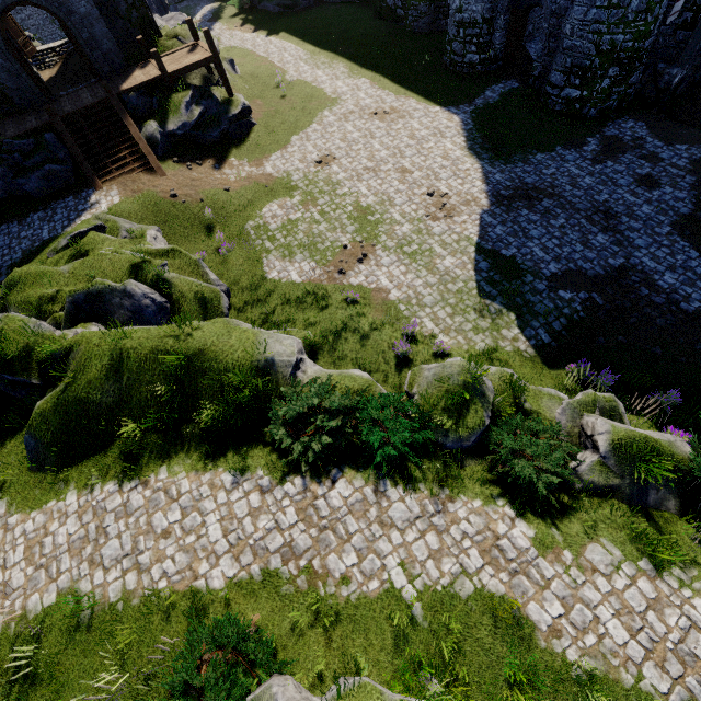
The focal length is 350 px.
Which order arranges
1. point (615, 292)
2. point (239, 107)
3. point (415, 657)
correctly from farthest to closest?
point (239, 107) > point (615, 292) > point (415, 657)

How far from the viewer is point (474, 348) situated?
12.0 meters

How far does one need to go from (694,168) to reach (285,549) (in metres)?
22.3

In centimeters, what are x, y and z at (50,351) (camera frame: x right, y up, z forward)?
(-821, -2, 961)

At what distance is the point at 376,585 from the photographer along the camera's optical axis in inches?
275

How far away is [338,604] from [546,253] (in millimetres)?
13747

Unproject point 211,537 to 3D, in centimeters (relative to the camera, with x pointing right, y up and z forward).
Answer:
(-296, -399, 748)

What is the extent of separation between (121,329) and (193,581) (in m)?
6.32

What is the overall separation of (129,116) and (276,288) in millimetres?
14182

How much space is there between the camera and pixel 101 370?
29.5 feet

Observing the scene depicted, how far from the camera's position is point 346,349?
12234 mm

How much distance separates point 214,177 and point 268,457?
55.2 feet

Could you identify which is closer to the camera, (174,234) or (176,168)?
(174,234)

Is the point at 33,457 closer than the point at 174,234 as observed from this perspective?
Yes

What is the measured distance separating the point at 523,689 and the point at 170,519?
7430mm

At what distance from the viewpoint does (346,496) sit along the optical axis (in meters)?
7.90

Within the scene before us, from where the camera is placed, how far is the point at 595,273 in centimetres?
1323

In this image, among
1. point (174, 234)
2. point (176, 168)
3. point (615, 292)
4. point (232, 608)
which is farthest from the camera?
point (176, 168)

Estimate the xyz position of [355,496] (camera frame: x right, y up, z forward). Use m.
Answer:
(0.11, -3.29, 7.88)

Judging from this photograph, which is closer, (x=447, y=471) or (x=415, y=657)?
(x=415, y=657)

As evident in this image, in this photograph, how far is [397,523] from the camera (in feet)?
24.8

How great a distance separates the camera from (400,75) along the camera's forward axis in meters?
23.9

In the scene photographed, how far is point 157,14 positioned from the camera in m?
24.8
